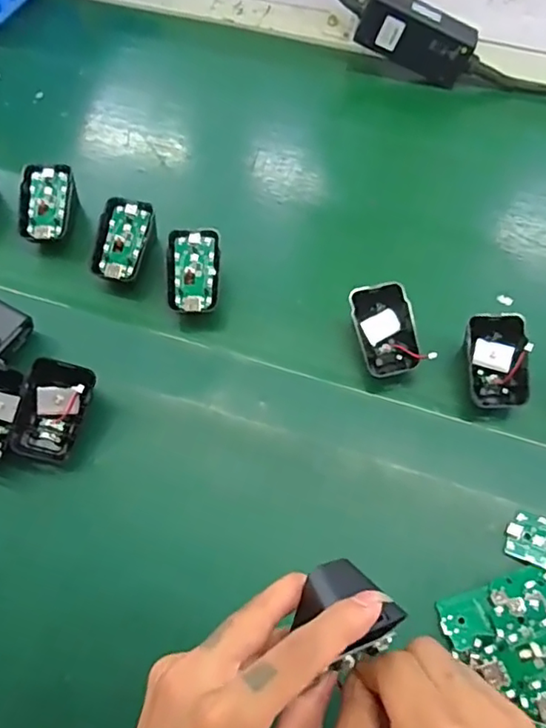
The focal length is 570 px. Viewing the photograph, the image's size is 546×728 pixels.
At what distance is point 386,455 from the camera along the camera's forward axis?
0.406 m

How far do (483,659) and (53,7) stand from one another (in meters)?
0.845

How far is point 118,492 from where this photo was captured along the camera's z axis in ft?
1.341

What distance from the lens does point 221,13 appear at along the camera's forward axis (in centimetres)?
68.8

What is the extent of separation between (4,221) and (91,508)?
29.8 cm

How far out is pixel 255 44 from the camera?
669 mm

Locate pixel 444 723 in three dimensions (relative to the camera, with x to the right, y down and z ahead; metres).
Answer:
(0.066, 0.139, 0.212)

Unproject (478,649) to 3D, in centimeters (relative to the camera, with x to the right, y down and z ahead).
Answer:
(12.5, 17.4, 33.5)

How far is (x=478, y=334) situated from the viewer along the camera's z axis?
42.4 centimetres

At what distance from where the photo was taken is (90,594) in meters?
0.380

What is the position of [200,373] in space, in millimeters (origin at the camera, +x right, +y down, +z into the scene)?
(-56, 8, 450)

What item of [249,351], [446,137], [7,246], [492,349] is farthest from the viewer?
[446,137]

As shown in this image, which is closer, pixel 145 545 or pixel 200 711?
pixel 200 711

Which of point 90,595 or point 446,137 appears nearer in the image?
point 90,595

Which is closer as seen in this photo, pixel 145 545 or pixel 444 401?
pixel 145 545

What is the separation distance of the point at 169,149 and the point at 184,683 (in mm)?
495

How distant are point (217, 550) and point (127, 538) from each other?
2.49 inches

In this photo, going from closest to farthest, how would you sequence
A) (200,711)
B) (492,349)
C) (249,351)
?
1. (200,711)
2. (492,349)
3. (249,351)

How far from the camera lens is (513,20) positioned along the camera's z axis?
66.5 cm

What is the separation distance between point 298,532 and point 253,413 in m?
0.094

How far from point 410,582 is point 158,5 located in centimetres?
69.4

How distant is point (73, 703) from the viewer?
355 millimetres

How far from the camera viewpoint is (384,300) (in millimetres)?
439
